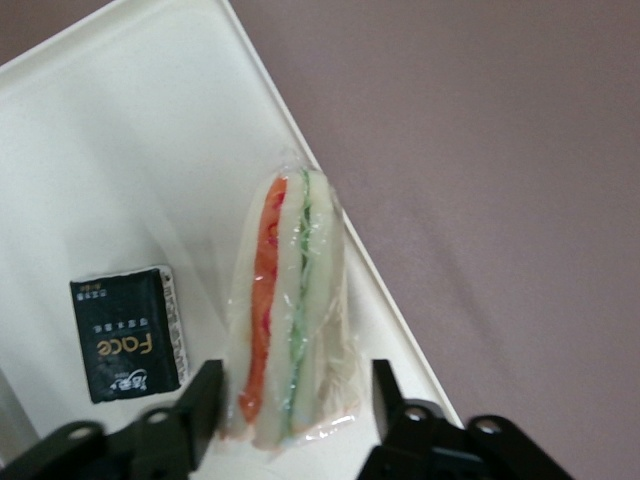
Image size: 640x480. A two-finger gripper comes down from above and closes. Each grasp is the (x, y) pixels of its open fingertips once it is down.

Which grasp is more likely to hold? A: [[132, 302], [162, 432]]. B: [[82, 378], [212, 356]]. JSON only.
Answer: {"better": "B", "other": "finger_hits_object"}

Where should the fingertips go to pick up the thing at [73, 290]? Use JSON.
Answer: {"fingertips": [[69, 317], [203, 299]]}

